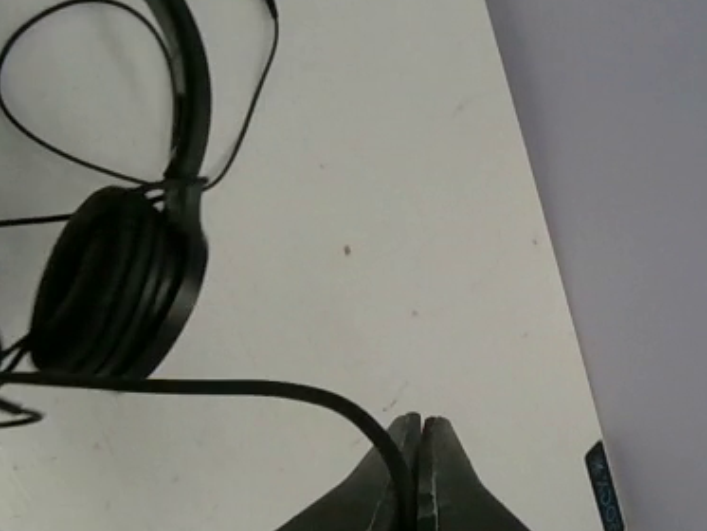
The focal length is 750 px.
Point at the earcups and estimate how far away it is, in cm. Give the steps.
Position in the image: (129, 277)
Edge pixels: (90, 374), (149, 198)
Apparent span = √((149 − 90)² + (374 − 198)²) = 186 px
True span ≈ 5.8 cm
Distance from the camera = focal length × true span ÷ apparent span = 750 × 5.8 ÷ 186 = 23.4 cm
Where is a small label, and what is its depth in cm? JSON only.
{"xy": [599, 497], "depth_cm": 71.9}
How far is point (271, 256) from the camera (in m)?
0.45
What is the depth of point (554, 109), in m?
0.61
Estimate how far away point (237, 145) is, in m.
0.43
